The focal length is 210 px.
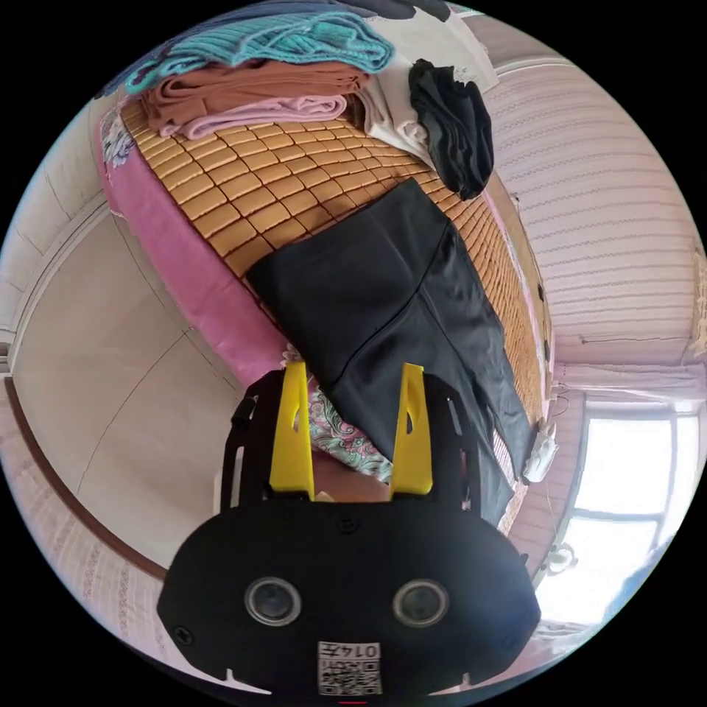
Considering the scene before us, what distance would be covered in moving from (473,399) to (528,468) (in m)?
0.831

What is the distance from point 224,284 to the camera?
152 mm

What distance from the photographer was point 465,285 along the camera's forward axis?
340mm

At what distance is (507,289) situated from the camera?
57.0 centimetres

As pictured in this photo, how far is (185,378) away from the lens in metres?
0.534

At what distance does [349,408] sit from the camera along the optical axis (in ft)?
0.669

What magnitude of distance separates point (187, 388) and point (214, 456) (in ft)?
0.840

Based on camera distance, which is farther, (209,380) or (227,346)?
(209,380)

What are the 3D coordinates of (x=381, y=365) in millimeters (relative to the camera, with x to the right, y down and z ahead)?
(26, 6, 223)

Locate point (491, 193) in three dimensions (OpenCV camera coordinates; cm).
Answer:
(65.7, -81.9, 68.7)

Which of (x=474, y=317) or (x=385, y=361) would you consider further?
(x=474, y=317)

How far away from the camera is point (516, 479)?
644mm

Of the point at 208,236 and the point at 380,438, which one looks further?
the point at 380,438

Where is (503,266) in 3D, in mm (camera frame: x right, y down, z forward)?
(507, -325, 575)

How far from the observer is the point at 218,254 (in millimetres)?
142

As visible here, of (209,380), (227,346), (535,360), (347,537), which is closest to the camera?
(347,537)

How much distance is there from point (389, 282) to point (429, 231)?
5.91 inches

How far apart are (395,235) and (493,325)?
0.321 meters

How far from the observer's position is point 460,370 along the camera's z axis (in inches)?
12.58

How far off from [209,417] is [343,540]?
74.2 centimetres

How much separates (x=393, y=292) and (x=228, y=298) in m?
0.174

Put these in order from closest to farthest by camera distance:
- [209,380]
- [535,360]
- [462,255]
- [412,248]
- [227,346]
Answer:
[227,346] → [412,248] → [462,255] → [209,380] → [535,360]

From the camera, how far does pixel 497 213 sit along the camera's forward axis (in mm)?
657
